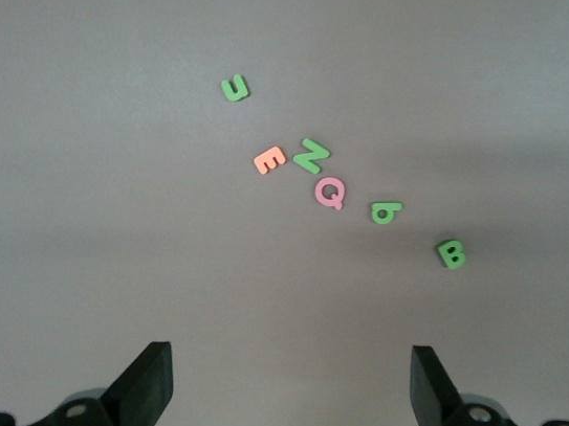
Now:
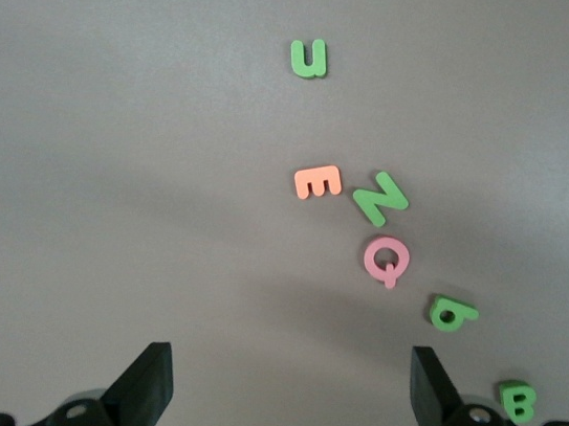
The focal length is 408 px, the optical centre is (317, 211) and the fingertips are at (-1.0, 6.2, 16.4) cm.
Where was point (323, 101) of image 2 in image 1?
[254, 109]
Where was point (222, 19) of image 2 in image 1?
[175, 84]
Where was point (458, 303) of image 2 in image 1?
[387, 202]
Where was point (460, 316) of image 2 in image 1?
[391, 210]
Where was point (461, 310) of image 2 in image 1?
[390, 206]
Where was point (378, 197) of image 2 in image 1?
[309, 155]
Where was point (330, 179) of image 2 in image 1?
[276, 155]
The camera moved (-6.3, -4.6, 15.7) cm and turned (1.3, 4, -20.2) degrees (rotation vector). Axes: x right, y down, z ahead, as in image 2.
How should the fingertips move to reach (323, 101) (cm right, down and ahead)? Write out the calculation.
Same point in image 1: (254, 109)
Lens distortion: small
Corrected for the turn = (254, 109) rotated by (-1.3, -4, 20.2) degrees = (263, 97)
Disparity in x = 263 − 323 = -60 px
Pixels from centre = 263 − 317 = -54 px
Depth = (focal length × move right − pixels from centre × move ahead) ÷ disparity = (408 × (-6.3) − (-54) × 15.7) ÷ (-60) = (-2570.4 − (-847.8)) ÷ (-60) = -1722.6 ÷ (-60) = 28.7 cm
Right of the camera = (x − centre x) × depth ÷ focal length = (323 − 317) × 28.7 ÷ 408 = 0.4 cm
Down from the camera = (y − centre y) × depth ÷ focal length = (101 − 211) × 28.7 ÷ 408 = -7.7 cm
From the fingertips = (right, down, depth) − fingertips = (0.4, -7.7, 28.7) − (-1.0, 6.2, 16.4) = (1.4, -13.9, 12.3) cm
Between the fingers? no
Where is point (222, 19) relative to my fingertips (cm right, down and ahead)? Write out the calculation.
Same point in image 1: (175, 84)
Lens distortion: small
Corrected for the turn = (175, 84) rotated by (-1.3, -4, 20.2) degrees = (197, 44)
Disparity in x = 197 − 222 = -25 px
Pixels from centre = 197 − 317 = -120 px
Depth = (focal length × move right − pixels from centre × move ahead) ÷ disparity = (408 × (-6.3) − (-120) × 15.7) ÷ (-25) = (-2570.4 − (-1884)) ÷ (-25) = -686.4 ÷ (-25) = 27.5 cm
Right of the camera ≈ -6.5 cm
Down from the camera ≈ -13.2 cm
From the fingertips = (right, down, depth) − fingertips = (-6.5, -13.2, 27.5) − (-1.0, 6.2, 16.4) = (-5.5, -19.4, 11.1) cm
Between the fingers? no
